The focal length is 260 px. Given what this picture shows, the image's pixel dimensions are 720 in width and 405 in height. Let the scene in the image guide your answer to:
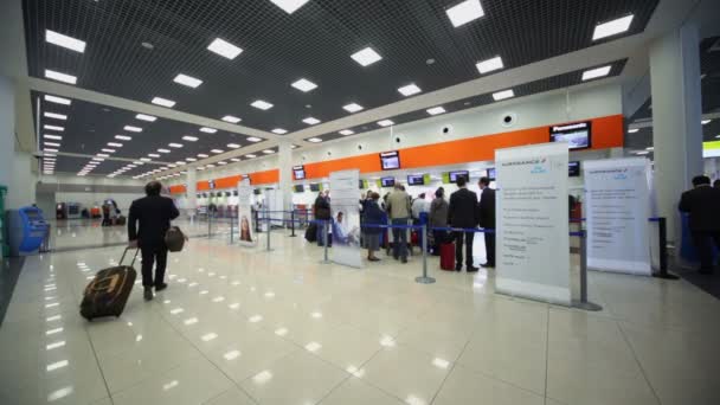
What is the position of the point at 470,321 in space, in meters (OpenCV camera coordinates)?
(1.12, 1.21, 2.61)

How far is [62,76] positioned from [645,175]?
11.5 metres

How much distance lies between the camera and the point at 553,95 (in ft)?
23.8

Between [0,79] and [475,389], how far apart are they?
33.5 feet

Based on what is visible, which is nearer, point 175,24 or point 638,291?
point 638,291

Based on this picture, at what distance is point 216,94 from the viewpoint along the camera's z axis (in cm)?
689

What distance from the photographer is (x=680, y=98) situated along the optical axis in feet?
14.5

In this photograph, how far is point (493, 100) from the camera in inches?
297

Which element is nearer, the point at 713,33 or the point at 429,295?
the point at 429,295

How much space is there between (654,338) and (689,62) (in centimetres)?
525

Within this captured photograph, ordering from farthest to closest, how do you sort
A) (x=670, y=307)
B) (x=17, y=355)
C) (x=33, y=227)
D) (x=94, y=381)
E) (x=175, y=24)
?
(x=33, y=227) → (x=175, y=24) → (x=670, y=307) → (x=17, y=355) → (x=94, y=381)

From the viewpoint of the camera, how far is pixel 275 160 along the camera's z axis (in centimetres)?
1538

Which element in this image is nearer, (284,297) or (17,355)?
(17,355)

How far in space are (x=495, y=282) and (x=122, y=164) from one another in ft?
78.1

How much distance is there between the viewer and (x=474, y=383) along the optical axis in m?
1.70

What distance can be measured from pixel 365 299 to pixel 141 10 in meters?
5.38

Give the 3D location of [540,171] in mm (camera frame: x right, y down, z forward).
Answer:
(2129, -370, 3031)

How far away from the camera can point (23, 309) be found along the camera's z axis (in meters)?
3.03

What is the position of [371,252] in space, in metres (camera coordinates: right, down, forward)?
(0.24, 1.08, 5.52)

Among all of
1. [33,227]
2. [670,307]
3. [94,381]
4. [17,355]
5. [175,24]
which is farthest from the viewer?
[33,227]

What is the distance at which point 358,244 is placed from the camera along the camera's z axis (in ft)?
15.8

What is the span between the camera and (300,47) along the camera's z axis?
16.0 ft

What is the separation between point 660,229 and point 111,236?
15779 millimetres
